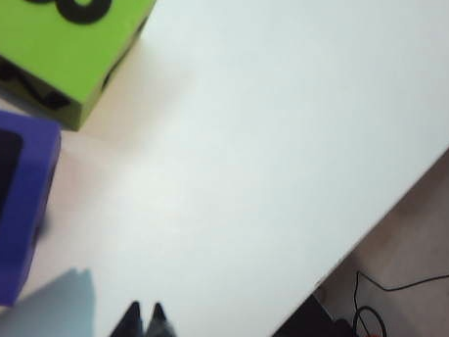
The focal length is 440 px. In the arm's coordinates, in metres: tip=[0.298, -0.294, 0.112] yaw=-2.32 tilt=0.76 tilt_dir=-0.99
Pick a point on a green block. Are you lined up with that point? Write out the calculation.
Green block: pixel (41, 6)
Spot straight below the gripper: (117, 286)
Offset right in the picture ~ -0.030 m
Offset up in the picture ~ 0.082 m
Picture right, in the arm's axes = (cos(yaw), sin(yaw)) = (cos(-2.32), sin(-2.32)) = (-0.681, -0.732)
Picture up, in the arm's axes = (-sin(yaw), cos(yaw)) = (0.732, -0.681)
Move = offset right * picture right + offset up * picture up = -0.030 * (-0.681, -0.732) + 0.082 * (0.732, -0.681) = (0.080, -0.034) m
Target = tip + move = (0.298, -0.294) + (0.080, -0.034) = (0.378, -0.328) m
Length of the move = sqrt(0.080**2 + (-0.034)**2) = 0.087 m
Lined up (within 0.02 m)? 0.087 >= 0.02, so no
